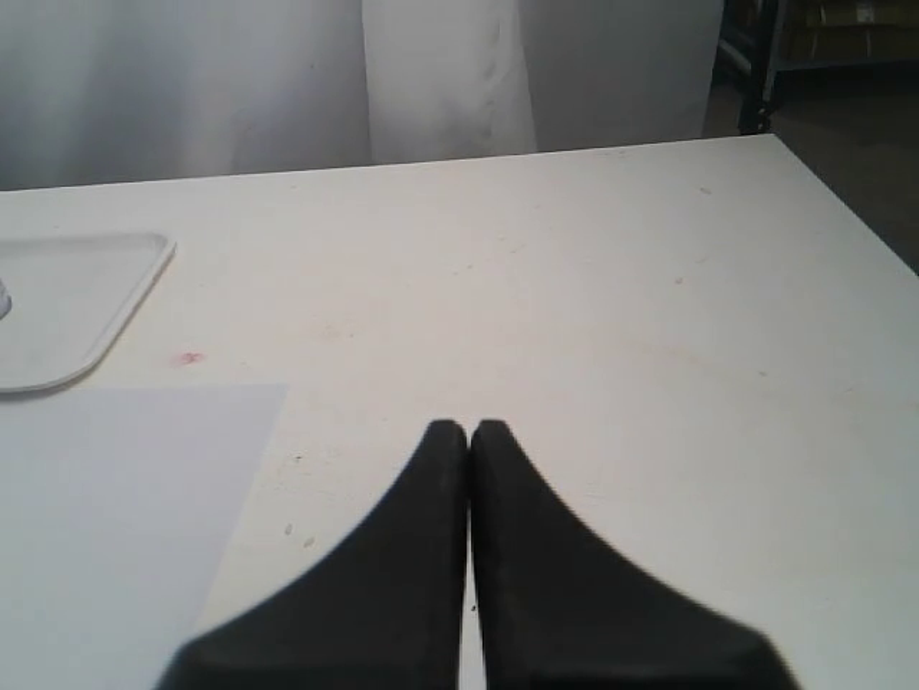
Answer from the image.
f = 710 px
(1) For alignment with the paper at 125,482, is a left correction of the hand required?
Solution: yes
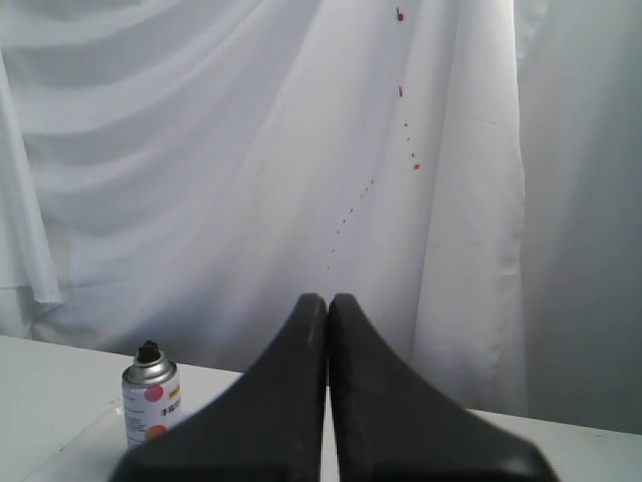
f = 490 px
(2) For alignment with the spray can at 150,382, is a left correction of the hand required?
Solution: yes
